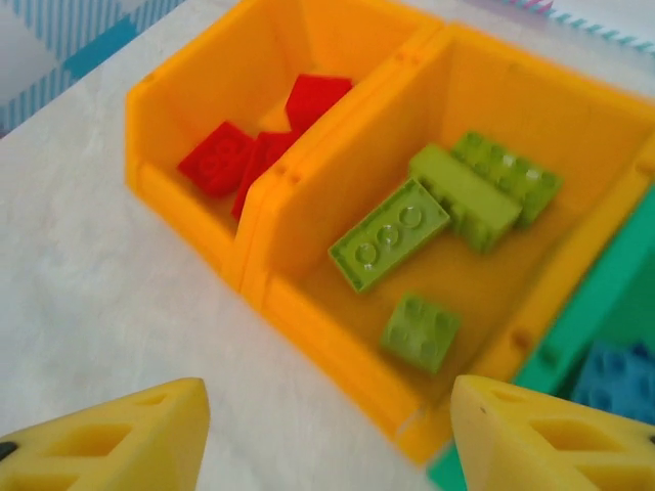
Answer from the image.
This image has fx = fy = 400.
Is it true that the square blue brick located at (617, 377) is closer to the camera than the lime brick located at (410, 215)?
=> Yes.
Which side of the image, right or left, is farther from the square blue brick located at (617, 377)?
=> Left.
If the square blue brick located at (617, 377) is nudged a bit to the left in the camera view, does the horizontal gap between it and the lime brick located at (410, 215) shrink?
=> Yes.
If someone said the square blue brick located at (617, 377) is nearer the camera than the lime brick located at (410, 215), would they be right or wrong?
=> Right.
